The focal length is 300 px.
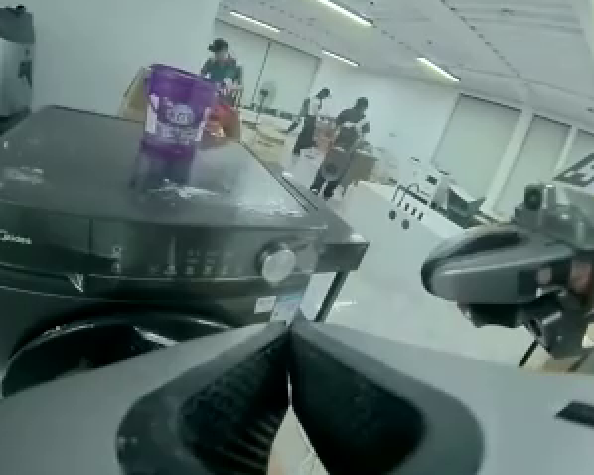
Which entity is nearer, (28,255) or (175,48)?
(28,255)

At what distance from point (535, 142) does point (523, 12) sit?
305.1 cm

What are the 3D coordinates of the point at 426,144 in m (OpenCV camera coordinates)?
(2.587, -1.770, 5.480)

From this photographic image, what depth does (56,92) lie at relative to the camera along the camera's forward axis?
1.19 m

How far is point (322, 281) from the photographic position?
6.698 ft

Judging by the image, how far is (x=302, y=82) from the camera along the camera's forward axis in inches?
227.53

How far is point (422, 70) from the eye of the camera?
501.7 cm

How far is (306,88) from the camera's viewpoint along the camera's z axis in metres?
5.86

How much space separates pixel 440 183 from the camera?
16.620ft

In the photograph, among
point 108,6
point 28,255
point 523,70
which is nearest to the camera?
point 28,255

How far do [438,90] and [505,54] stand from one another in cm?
201.0

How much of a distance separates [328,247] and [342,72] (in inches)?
239.94

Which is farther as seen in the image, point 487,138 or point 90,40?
point 487,138

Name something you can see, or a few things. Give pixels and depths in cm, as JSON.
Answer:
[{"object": "silver dial", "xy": [281, 265], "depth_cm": 51.7}]

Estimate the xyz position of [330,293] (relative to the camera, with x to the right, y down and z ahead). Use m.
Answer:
(0.167, 0.279, 1.513)

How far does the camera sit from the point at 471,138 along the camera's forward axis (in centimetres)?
498.5

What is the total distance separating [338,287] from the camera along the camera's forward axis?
1494 millimetres

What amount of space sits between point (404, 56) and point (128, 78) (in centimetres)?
527.1
